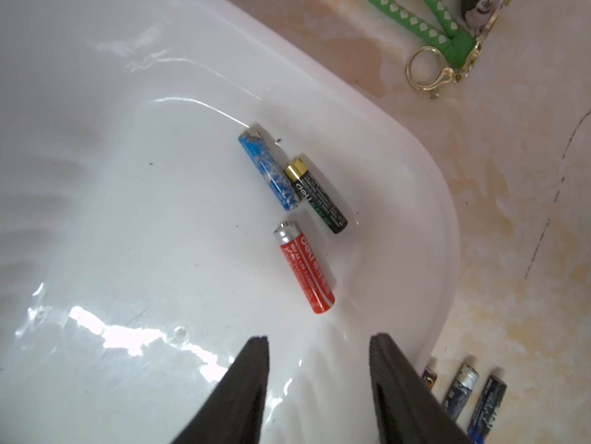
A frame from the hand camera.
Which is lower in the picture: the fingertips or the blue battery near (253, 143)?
The fingertips are lower in the picture.
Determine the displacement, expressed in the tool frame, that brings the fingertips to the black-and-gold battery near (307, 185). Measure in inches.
In the end effector's own frame, reaching the black-and-gold battery near (307, 185) takes a move of 0.2 in to the left, 1.5 in up and 2.4 in forward.
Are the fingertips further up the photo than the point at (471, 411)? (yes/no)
Yes.
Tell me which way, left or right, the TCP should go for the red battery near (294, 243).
From the hand's current position, the red battery near (294, 243) is to the left.
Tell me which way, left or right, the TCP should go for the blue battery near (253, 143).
From the hand's current position, the blue battery near (253, 143) is to the left.
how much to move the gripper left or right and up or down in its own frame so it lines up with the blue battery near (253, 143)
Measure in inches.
To center the blue battery near (253, 143) on the tool axis, the gripper moves 1.3 in to the left and 2.3 in up.
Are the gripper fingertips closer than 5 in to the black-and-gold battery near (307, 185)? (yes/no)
Yes
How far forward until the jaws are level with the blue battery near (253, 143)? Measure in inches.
Measured along the approach axis, the fingertips are short of the blue battery near (253, 143) by 2.5 in.
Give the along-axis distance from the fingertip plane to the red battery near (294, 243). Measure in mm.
The axial distance from the jaws to the red battery near (294, 243) is 49 mm.
